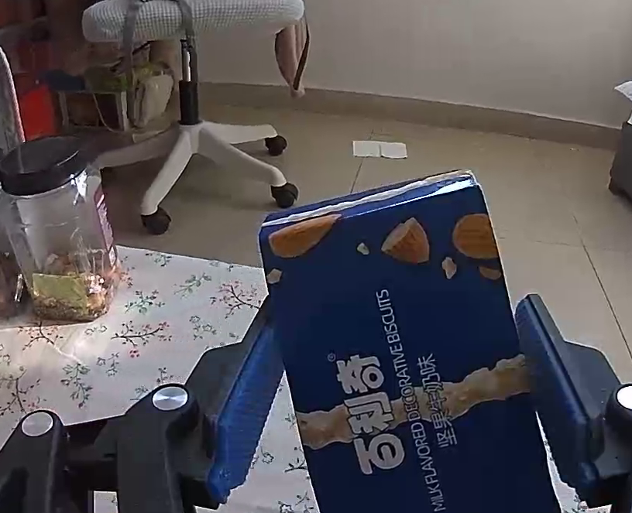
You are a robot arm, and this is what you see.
Q1. Which is closer: the spot at pixel (284,511), the spot at pixel (125,299)?
A1. the spot at pixel (284,511)

Q2. The spot at pixel (421,64) is less than 90 cm from camera, true? Answer yes or no.
A2. no

Q3. The spot at pixel (472,87) to the spot at pixel (262,498), how far? (in cm)
A3. around 161.9 cm

